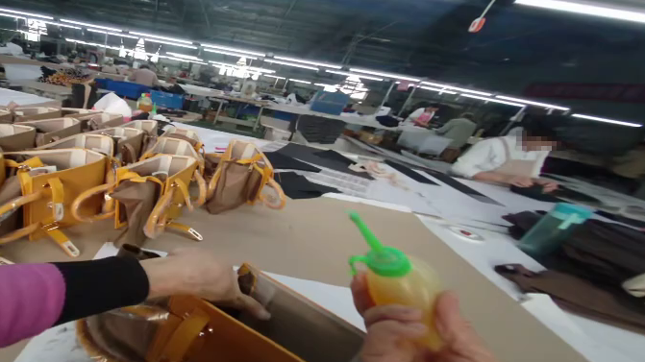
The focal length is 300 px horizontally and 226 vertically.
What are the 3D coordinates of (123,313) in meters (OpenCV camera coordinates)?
(-0.184, 0.176, 0.255)

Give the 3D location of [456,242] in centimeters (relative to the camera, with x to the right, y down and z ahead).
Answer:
(36.1, 24.1, 118.3)

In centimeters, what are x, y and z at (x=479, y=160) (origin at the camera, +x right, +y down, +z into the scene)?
(100.3, -21.6, 277.0)

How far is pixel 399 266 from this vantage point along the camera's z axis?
0.26 metres

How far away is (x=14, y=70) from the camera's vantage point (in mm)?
3141

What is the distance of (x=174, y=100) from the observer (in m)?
3.64

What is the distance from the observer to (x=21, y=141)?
17.92 inches

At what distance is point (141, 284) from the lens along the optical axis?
0.20m

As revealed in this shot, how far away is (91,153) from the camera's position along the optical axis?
48.0 cm

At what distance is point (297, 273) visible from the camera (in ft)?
1.84

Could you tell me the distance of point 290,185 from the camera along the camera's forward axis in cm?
115.0

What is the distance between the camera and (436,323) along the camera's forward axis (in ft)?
0.87

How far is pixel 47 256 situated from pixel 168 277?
36.3cm
